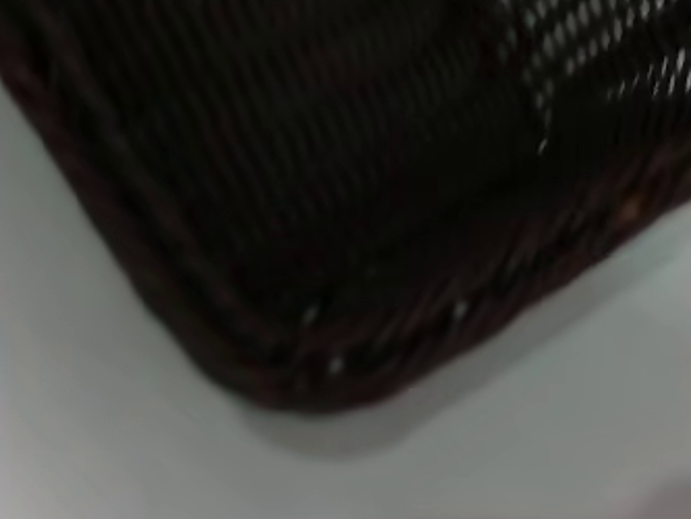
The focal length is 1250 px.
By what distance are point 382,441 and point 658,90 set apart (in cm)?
14.7

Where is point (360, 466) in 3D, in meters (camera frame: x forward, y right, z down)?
(0.364, 0.004, 0.059)

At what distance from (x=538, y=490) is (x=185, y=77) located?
0.538ft

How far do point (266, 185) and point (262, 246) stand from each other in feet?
0.063

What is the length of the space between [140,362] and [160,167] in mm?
58

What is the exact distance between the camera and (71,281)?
352 mm

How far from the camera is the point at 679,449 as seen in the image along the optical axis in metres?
0.400

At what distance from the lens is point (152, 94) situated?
376 millimetres

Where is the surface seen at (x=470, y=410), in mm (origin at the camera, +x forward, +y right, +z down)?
(381, 38, 46)

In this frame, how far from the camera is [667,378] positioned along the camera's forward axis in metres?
0.407

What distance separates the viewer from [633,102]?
0.409 metres

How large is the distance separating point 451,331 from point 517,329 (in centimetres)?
7.9

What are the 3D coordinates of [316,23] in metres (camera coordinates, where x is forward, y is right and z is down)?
(0.403, -0.009, -0.076)

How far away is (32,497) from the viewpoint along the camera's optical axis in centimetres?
33.2

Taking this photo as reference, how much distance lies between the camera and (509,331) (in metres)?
0.394

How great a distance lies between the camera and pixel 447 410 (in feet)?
1.241

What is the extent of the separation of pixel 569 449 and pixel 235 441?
0.106 metres

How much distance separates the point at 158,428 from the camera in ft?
1.142
